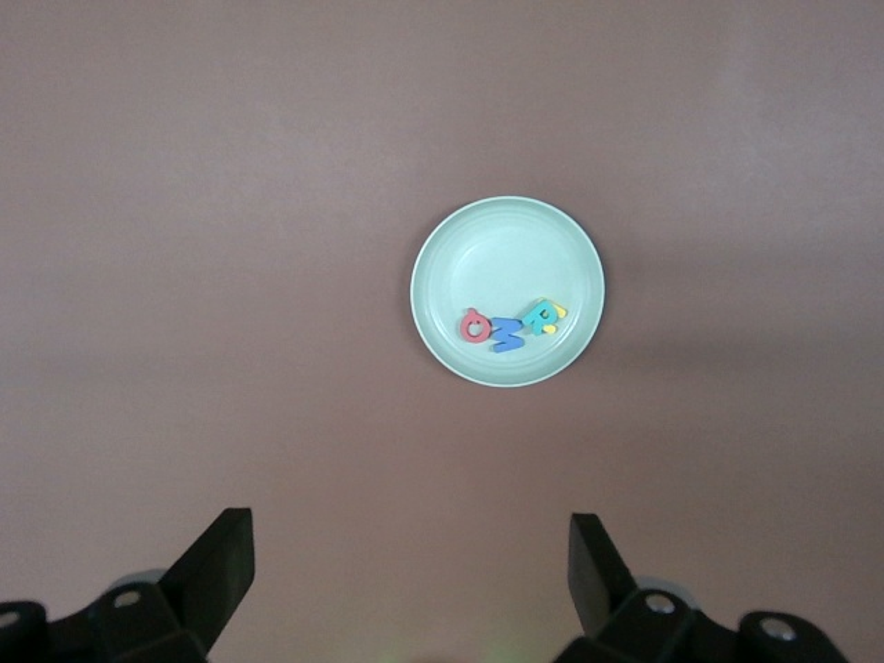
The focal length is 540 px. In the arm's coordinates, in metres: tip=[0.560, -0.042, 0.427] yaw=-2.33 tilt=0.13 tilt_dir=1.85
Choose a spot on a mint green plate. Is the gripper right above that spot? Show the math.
Mint green plate: pixel (507, 290)
Where the gripper would land: (461, 317)
Offset right in the picture ≈ 0.050 m
Offset up in the picture ≈ 0.029 m
Picture right, in the arm's axes = (cos(yaw), sin(yaw)) = (cos(-2.33), sin(-2.33)) = (-0.688, -0.725)
Picture up, in the arm's axes = (-sin(yaw), cos(yaw)) = (0.725, -0.688)
Move = offset right * picture right + offset up * picture up = 0.050 * (-0.688, -0.725) + 0.029 * (0.725, -0.688) = (-0.013, -0.056) m
Target = tip + move = (0.560, -0.042) + (-0.013, -0.056) = (0.547, -0.098) m
Length of the move = sqrt((-0.013)^2 + (-0.056)^2) = 0.057 m
Lined up (within 0.02 m)? 0.057 >= 0.02, so no
